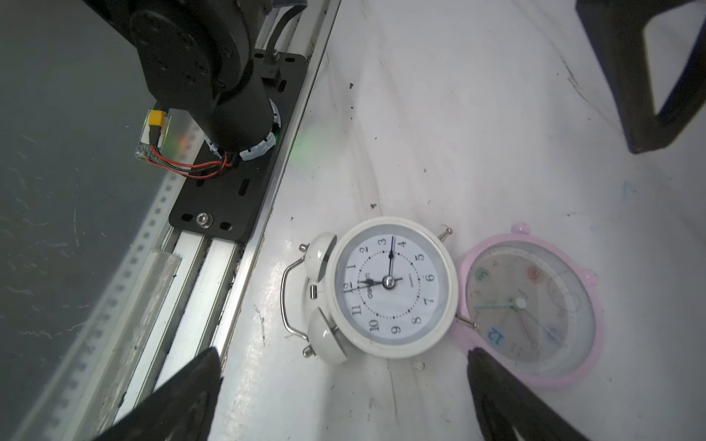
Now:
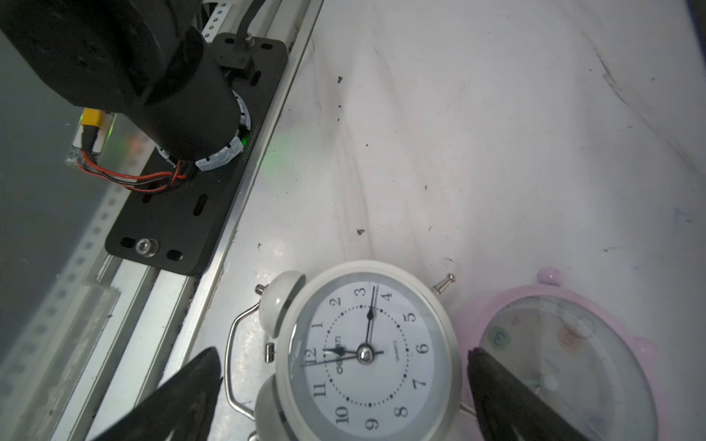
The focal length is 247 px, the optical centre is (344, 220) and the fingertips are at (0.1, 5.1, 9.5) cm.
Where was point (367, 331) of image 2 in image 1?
[389, 267]
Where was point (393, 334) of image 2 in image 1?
[408, 269]
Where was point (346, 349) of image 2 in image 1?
[374, 281]
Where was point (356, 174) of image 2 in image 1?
[367, 161]
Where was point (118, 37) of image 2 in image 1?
[214, 58]
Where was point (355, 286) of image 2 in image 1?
[378, 238]
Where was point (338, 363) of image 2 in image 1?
[369, 291]
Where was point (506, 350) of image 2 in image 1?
[488, 283]
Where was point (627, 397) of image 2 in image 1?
[576, 311]
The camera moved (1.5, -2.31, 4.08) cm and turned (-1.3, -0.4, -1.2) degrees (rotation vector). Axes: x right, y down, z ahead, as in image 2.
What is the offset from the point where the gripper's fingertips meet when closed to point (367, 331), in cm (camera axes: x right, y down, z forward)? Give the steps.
Match in image 1: (389, 267)
Lens distortion: small
Corrected for the turn = (389, 267) rotated by (1.3, 0.4, 1.2) degrees = (390, 262)
Parallax in y = 262 - 331 = -69 px
Pixels from centre = 262 - 220 = 42 px
Depth = (focal length * move down - pixels from centre * move ahead) / parallax = (247 * (-2.31) - 42 * 4.08) / (-69) = (-570.57 - 171.36) / (-69) = -741.93 / (-69) = 10.8 cm
Right of the camera ~ 1.0 cm
Down from the camera ~ 4.5 cm
Offset = (right, down, depth) - fingertips = (1.0, 4.5, 10.8) - (0.1, 5.1, 9.5) = (0.9, -0.6, 1.3) cm
Between the fingers? maybe
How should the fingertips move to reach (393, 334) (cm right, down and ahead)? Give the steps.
Match in image 1: (408, 269)
Lens distortion: small
Corrected for the turn = (408, 269) rotated by (1.3, 0.4, 1.2) degrees = (409, 265)
Parallax in y = 265 - 334 = -69 px
Pixels from centre = 265 - 220 = 45 px
Depth = (focal length * move down - pixels from centre * move ahead) / parallax = (247 * (-2.31) - 45 * 4.08) / (-69) = (-570.57 - 183.6) / (-69) = -754.17 / (-69) = 10.9 cm
Right of the camera ~ 2.2 cm
Down from the camera ~ 4.7 cm
Offset = (right, down, depth) - fingertips = (2.2, 4.7, 10.9) - (0.1, 5.1, 9.5) = (2.1, -0.4, 1.4) cm
Between the fingers? maybe
